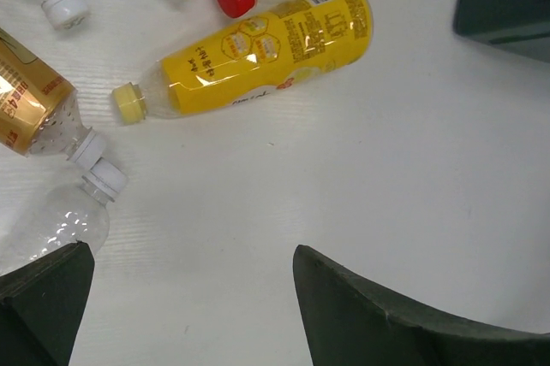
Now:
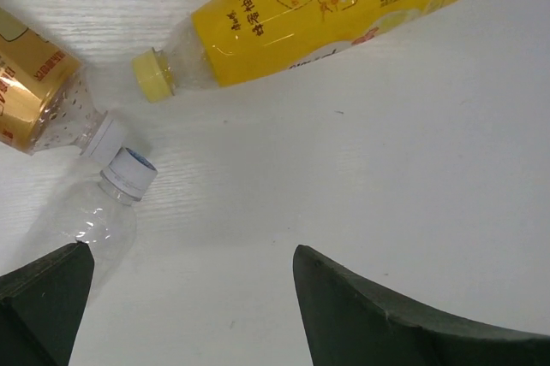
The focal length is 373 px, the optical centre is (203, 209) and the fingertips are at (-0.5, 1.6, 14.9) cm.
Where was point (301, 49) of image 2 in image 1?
[240, 88]
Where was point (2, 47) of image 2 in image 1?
[20, 67]
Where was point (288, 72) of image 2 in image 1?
[230, 109]
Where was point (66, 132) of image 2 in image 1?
[60, 137]
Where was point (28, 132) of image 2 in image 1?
[31, 134]
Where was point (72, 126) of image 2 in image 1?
[65, 134]
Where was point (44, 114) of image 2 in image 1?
[46, 121]
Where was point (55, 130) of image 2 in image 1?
[52, 135]
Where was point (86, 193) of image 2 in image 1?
[67, 195]
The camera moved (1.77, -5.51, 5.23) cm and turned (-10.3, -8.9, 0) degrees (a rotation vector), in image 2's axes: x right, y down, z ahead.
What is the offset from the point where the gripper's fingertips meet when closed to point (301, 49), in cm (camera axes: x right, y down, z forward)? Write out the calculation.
In image 1: (240, 88)
Lens distortion: small
Corrected for the turn = (240, 88) rotated by (10.3, 8.9, 0) degrees = (306, 3)
Parallax in y = 3 − 49 = -46 px
Pixels from centre = 3 − 209 = -206 px
Depth = (focal length × move down − pixels from centre × move ahead) / parallax = (373 × (-5.51) − (-206) × 5.23) / (-46) = (-2055.23 − (-1077.38)) / (-46) = -977.85 / (-46) = 21.3 cm
Right of the camera ≈ 5.6 cm
Down from the camera ≈ -9.3 cm
From the fingertips = (right, down, depth) − fingertips = (5.6, -9.3, 21.3) − (-0.5, 1.6, 14.9) = (6.1, -10.9, 6.4) cm
Between the fingers? no
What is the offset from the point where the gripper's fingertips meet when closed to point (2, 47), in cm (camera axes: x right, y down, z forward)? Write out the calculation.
In image 1: (20, 67)
Lens distortion: small
Corrected for the turn = (20, 67) rotated by (10.3, 8.9, 0) degrees = (75, -4)
Parallax in x = 75 − 2 = 73 px
Pixels from centre = 75 − 203 = -128 px
Depth = (focal length × move right − pixels from centre × move ahead) / parallax = (373 × 1.77 − (-128) × 5.23) / 73 = (660.21 − (-669.44)) / 73 = 1329.65 / 73 = 18.2 cm
Right of the camera = (x − centre x) × depth / focal length = (2 − 203) × 18.2 / 373 = -9.8 cm
Down from the camera = (y − centre y) × depth / focal length = (47 − 209) × 18.2 / 373 = -7.9 cm
From the fingertips = (right, down, depth) − fingertips = (-9.8, -7.9, 18.2) − (-0.5, 1.6, 14.9) = (-9.3, -9.5, 3.3) cm
Between the fingers? no
